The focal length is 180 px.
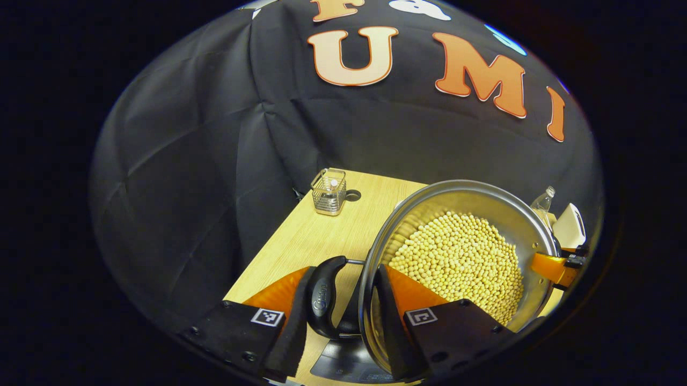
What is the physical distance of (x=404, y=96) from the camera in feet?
1.196

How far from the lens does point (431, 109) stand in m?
0.363

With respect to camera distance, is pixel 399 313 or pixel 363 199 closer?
pixel 399 313

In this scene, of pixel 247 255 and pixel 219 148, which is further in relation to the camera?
pixel 247 255

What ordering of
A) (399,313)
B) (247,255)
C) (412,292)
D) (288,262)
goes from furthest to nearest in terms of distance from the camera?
(247,255) > (288,262) > (412,292) > (399,313)

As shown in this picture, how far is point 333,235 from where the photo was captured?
37.1 cm

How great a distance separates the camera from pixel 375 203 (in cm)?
45.9

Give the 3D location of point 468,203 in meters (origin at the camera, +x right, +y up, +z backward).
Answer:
(0.165, -0.011, -0.179)

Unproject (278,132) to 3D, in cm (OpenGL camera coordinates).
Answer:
(-25.3, 29.2, -61.2)

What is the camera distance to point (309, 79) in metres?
0.400

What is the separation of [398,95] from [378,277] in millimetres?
472

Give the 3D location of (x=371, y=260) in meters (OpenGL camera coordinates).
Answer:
(0.023, -0.057, -0.125)

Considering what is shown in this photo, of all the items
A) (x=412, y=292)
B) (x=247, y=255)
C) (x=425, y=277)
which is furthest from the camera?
(x=247, y=255)

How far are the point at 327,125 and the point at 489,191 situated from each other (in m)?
0.511

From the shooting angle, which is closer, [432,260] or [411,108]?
[432,260]

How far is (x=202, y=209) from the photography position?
1.397 ft

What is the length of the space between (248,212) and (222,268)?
0.288 meters

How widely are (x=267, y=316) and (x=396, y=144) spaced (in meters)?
0.550

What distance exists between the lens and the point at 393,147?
51.4 centimetres

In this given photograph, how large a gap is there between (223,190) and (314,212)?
360 mm

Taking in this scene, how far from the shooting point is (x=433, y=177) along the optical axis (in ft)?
1.764

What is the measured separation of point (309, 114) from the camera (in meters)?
0.513

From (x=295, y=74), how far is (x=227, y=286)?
920mm
